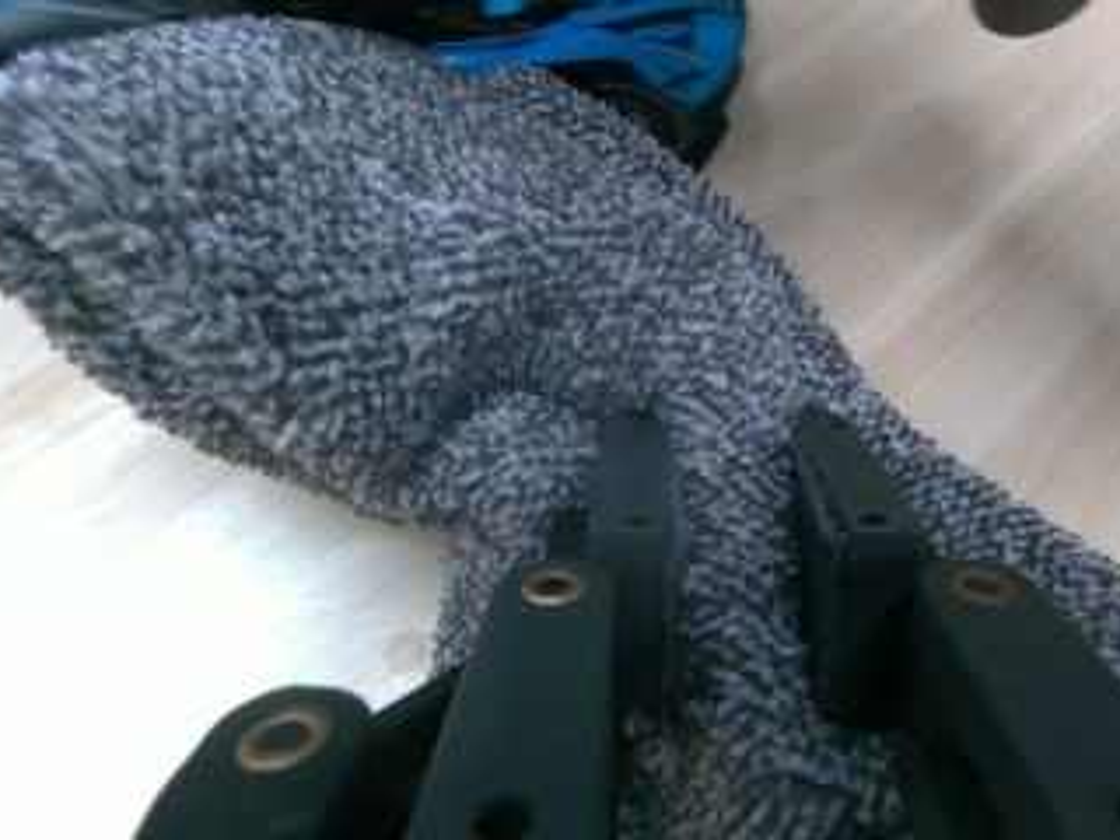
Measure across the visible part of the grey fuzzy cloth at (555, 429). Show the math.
Physical size ~ 6.2 cm
Endpoints: (452, 549), (741, 216)
Size in the image = sqrt((741 - 452)**2 + (549 - 216)**2) = 441 px
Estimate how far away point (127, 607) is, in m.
0.111
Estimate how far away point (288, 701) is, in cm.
6.1
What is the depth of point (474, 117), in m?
0.098
